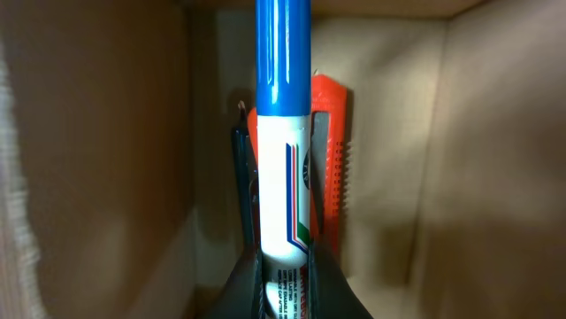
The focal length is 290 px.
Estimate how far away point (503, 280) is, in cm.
10.5
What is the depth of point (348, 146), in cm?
15.6
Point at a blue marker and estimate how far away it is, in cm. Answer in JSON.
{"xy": [281, 14], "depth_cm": 6.9}
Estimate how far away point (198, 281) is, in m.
0.181
